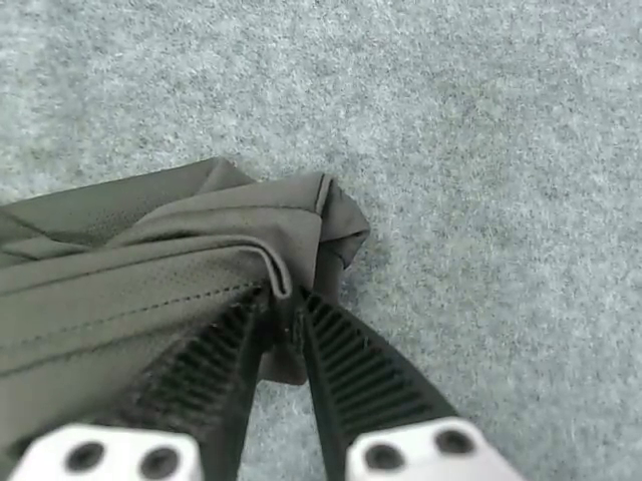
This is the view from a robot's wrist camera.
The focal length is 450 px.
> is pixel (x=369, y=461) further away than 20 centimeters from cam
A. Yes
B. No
B
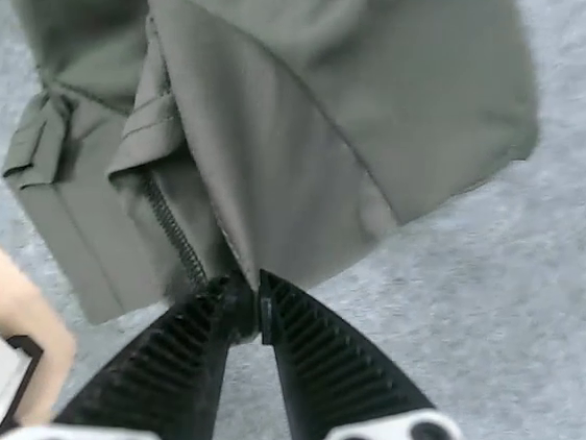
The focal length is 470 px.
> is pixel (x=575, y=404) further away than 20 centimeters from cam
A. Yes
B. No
A
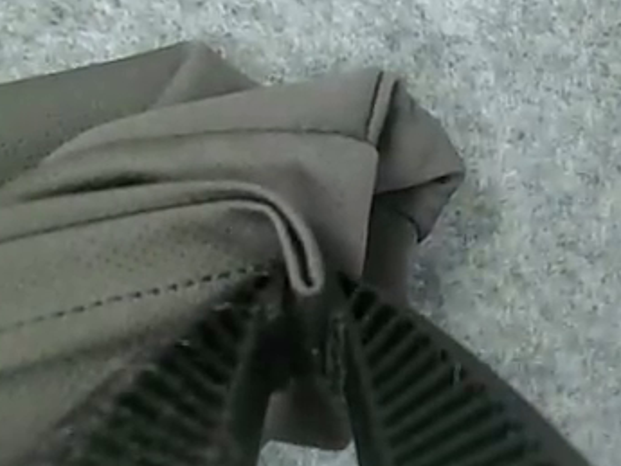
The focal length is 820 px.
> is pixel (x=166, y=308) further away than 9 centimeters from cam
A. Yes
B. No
A
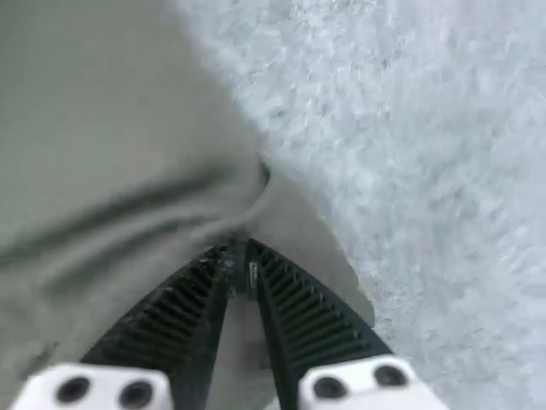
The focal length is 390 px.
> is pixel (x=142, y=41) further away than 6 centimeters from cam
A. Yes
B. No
A
